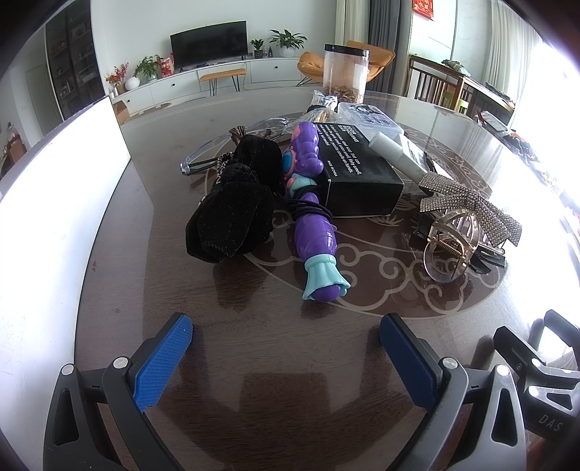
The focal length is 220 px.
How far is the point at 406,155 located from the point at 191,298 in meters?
0.180

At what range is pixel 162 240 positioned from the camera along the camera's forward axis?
0.156 m

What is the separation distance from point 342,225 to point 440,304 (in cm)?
9.2

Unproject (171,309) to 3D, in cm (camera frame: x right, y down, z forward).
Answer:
(-7.0, 3.6, 12.4)

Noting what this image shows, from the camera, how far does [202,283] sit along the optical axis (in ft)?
0.444

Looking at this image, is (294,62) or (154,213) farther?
(294,62)

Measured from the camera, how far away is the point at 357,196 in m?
0.140

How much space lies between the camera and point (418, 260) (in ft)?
0.468

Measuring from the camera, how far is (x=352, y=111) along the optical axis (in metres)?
0.220

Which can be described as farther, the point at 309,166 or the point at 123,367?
the point at 309,166

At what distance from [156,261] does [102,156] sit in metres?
0.152

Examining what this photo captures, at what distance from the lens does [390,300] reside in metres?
0.126

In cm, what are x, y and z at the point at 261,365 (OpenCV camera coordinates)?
(-1.2, 5.9, 10.7)

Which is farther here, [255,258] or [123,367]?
[255,258]

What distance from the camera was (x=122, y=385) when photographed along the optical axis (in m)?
0.051

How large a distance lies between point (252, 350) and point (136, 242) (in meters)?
0.129

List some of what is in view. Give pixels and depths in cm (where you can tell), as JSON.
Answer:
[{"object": "black velvet pouch", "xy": [232, 207], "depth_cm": 11.6}, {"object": "clear jar", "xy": [344, 73]}, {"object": "rhinestone bow", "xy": [468, 207], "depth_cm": 10.5}, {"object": "white box wall", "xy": [54, 203]}, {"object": "dark round table", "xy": [290, 362], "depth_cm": 10.7}, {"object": "black box", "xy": [359, 174], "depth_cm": 13.4}]

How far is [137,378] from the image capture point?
58 millimetres
